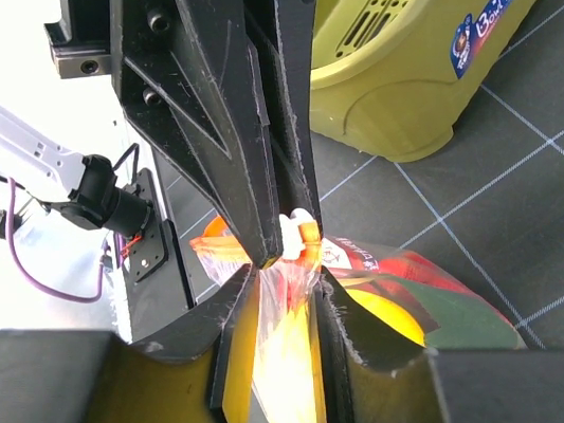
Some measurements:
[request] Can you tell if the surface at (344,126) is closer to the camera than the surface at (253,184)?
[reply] no
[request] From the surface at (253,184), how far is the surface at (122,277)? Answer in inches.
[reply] Roughly 21.8 inches.
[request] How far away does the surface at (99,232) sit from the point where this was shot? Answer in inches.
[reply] 28.1 inches, roughly.
